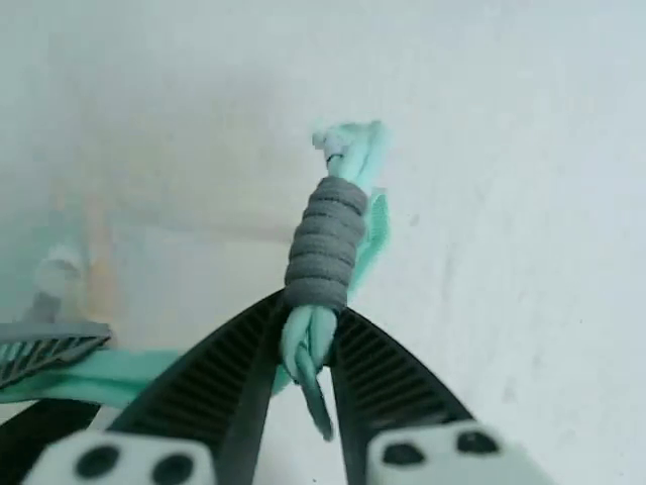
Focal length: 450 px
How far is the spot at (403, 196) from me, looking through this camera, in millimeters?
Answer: 321 mm.
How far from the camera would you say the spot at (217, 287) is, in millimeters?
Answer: 309 mm.
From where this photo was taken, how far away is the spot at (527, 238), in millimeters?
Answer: 322 mm.
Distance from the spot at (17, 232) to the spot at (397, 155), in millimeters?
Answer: 264 mm.
